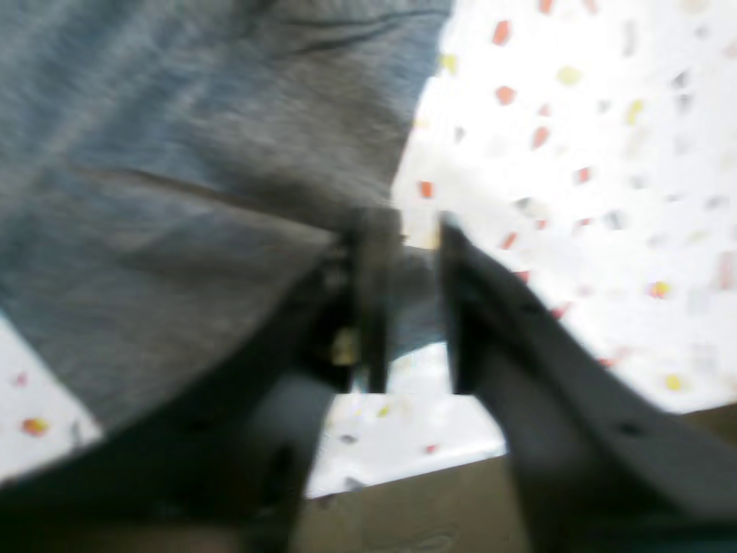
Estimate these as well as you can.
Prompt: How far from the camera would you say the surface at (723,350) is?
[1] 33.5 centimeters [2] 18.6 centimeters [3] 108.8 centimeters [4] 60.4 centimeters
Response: [2] 18.6 centimeters

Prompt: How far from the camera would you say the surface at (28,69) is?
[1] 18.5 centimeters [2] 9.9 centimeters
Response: [1] 18.5 centimeters

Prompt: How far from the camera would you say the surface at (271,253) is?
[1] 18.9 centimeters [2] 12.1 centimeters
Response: [1] 18.9 centimeters

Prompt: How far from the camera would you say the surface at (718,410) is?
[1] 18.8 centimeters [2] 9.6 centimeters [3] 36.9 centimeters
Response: [1] 18.8 centimeters

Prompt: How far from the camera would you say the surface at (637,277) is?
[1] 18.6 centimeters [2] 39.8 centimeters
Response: [1] 18.6 centimeters

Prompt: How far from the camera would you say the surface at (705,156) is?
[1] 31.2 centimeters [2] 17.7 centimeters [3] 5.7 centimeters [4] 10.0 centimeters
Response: [2] 17.7 centimeters

